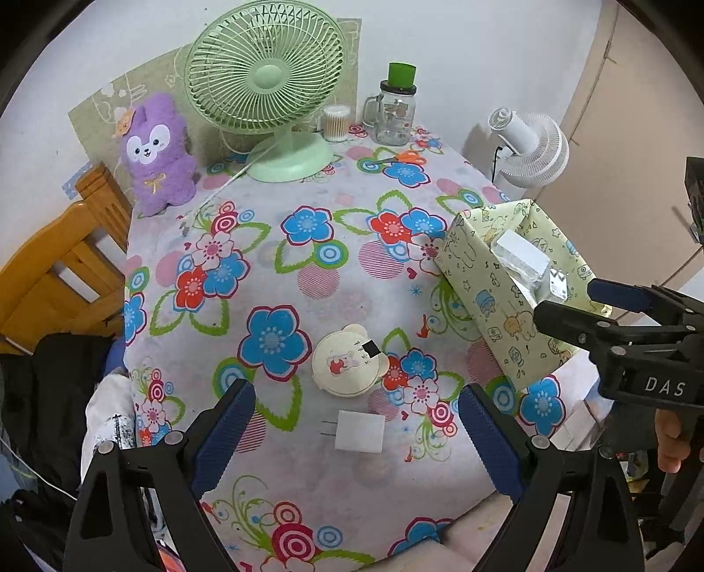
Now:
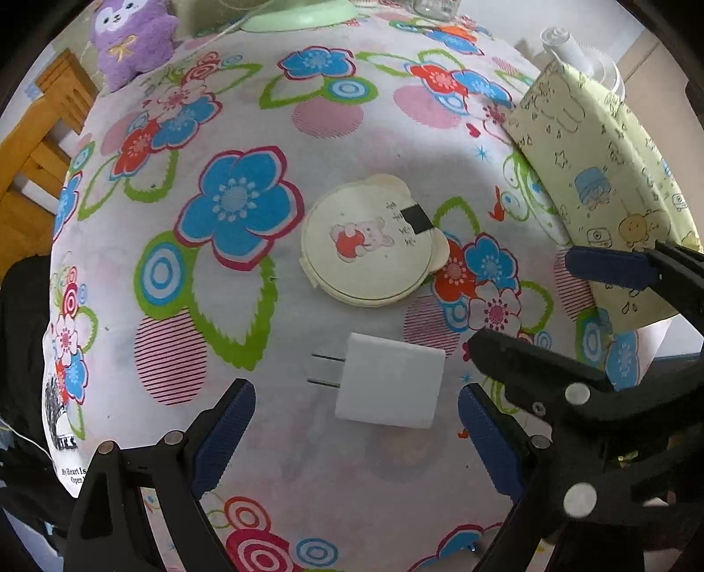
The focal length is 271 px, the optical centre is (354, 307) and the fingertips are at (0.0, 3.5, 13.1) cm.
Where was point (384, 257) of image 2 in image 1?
[354, 372]
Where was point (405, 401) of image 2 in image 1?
[366, 440]
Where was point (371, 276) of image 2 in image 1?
[348, 382]
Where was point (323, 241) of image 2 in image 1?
[323, 365]
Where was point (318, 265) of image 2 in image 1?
[322, 378]
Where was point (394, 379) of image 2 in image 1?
[361, 430]
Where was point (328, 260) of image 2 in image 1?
[326, 375]
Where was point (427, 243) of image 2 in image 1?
[376, 362]
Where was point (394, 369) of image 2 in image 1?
[361, 425]
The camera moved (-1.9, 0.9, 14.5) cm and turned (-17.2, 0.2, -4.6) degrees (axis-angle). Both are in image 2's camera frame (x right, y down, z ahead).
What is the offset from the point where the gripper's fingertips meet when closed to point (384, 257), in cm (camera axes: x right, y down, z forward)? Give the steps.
Same point in image 1: (354, 372)
Lens distortion: small
With the camera's turn undone = (354, 372) rotated by (17.2, -0.2, 4.6) degrees = (351, 289)
Disparity in x = 351 - 384 = -33 px
Pixels from centre = 351 - 354 = -3 px
Depth = (focal length * move right - pixels from centre * move ahead) / disparity = (271 * (-1.9) - (-3) * 14.5) / (-33) = (-514.9 - (-43.5)) / (-33) = -471.4 / (-33) = 14.3 cm
Right of the camera = (x - centre x) * depth / focal length = (384 - 354) * 14.3 / 271 = 1.6 cm
Down from the camera = (y - centre y) * depth / focal length = (257 - 307) * 14.3 / 271 = -2.6 cm
Offset = (right, down, depth) - fingertips = (1.6, -2.6, 14.3) - (0.0, 3.5, 13.1) = (1.6, -6.1, 1.2) cm
Would closing now pinch that exact spot? no
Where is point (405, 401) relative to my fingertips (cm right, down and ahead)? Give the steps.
Same point in image 1: (366, 440)
Lens distortion: too large to triangulate
Estimated depth: about 11.3 cm
Right of the camera: about 2.2 cm
Down from the camera: about 4.2 cm
Offset = (right, down, depth) - fingertips = (2.2, 4.2, 11.3) - (0.0, 3.5, 13.1) = (2.2, 0.7, -1.8) cm
Would closing now pinch that exact spot? maybe
